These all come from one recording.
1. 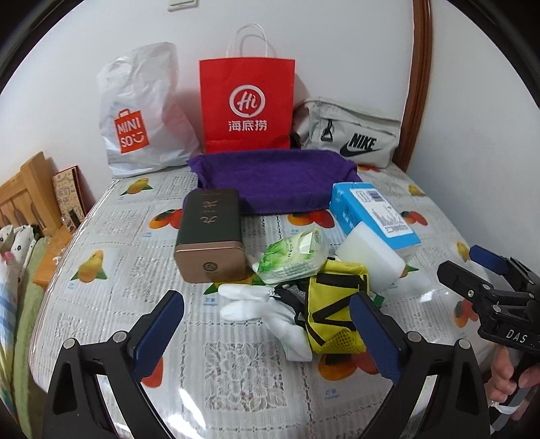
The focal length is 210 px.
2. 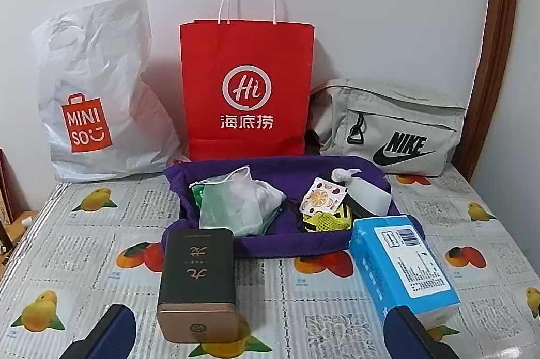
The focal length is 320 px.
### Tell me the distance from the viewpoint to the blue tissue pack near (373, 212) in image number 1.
Looks like 282mm.

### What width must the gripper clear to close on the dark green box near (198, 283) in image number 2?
About 77mm across.

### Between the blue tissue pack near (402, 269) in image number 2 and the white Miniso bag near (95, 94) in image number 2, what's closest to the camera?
The blue tissue pack is closer to the camera.

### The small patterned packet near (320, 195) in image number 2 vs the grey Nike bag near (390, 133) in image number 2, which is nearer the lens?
The closer one is the small patterned packet.

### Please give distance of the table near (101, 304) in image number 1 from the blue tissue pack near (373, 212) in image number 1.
About 414mm.

